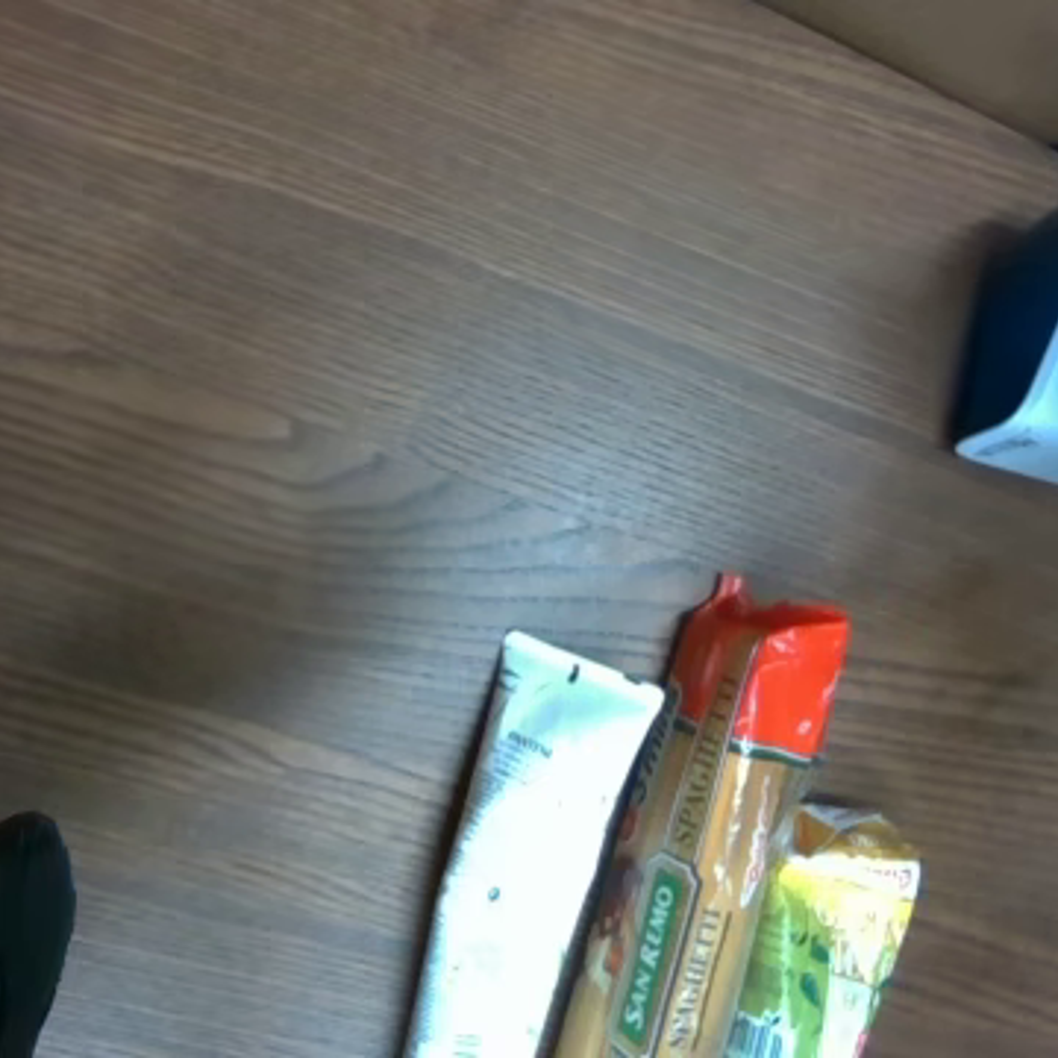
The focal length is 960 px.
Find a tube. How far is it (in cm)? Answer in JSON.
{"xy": [568, 709], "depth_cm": 38.0}
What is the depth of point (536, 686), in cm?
39.0
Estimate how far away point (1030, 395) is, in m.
0.40
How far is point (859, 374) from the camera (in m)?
0.45
